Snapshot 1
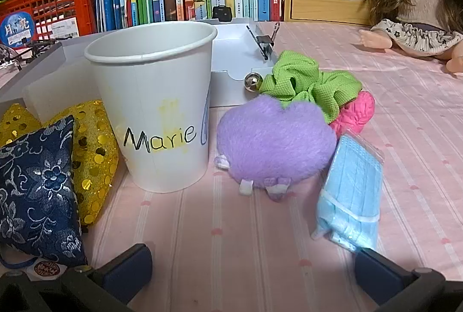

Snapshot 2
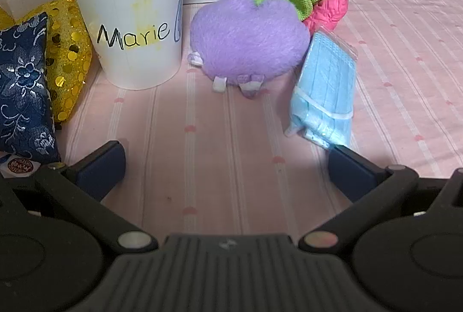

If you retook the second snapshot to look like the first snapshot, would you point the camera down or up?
Up.
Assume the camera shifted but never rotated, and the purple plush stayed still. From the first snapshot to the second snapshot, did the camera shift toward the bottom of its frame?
Yes.
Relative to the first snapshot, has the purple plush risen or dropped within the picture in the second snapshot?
Risen.
